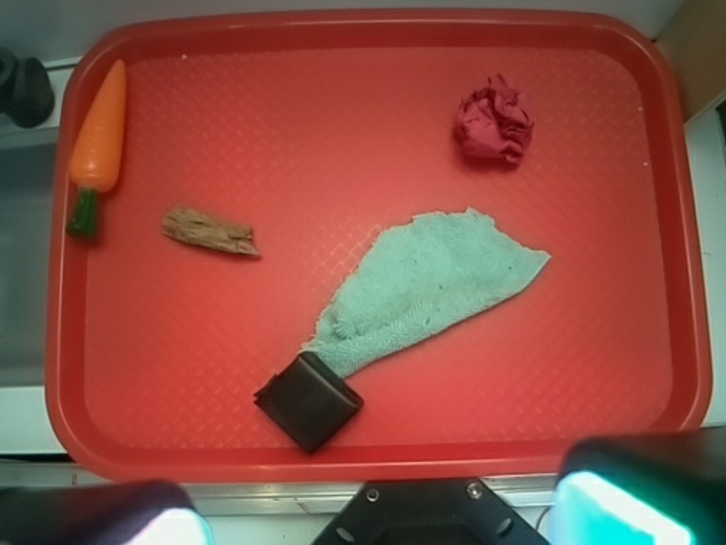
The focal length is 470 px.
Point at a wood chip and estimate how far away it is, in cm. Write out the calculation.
Pixel: (212, 232)
Opposite edges: (163, 218), (256, 247)
Span in pixels = sqrt((256 - 163)**2 + (247 - 218)**2) = 97 px
Actual span ~ 6.2 cm
Depth = focal length * actual span / span in pixels = 470 * 6.2 / 97 = 30.0 cm
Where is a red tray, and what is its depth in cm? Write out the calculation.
Pixel: (382, 455)
Opposite edges: (52, 251), (696, 240)
Span in pixels = sqrt((696 - 52)**2 + (251 - 240)**2) = 644 px
Actual span ~ 40.5 cm
Depth = focal length * actual span / span in pixels = 470 * 40.5 / 644 = 29.6 cm
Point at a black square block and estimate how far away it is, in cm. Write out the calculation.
Pixel: (307, 401)
Opposite edges: (280, 372), (338, 431)
Span in pixels = sqrt((338 - 280)**2 + (431 - 372)**2) = 83 px
Actual span ~ 4.7 cm
Depth = focal length * actual span / span in pixels = 470 * 4.7 / 83 = 26.6 cm
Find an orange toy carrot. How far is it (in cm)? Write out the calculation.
Pixel: (97, 128)
Opposite edges: (75, 145), (120, 150)
Span in pixels = sqrt((120 - 75)**2 + (150 - 145)**2) = 45 px
Actual span ~ 2.9 cm
Depth = focal length * actual span / span in pixels = 470 * 2.9 / 45 = 30.3 cm
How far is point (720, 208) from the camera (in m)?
0.306
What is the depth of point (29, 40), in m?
0.299
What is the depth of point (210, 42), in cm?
30.3
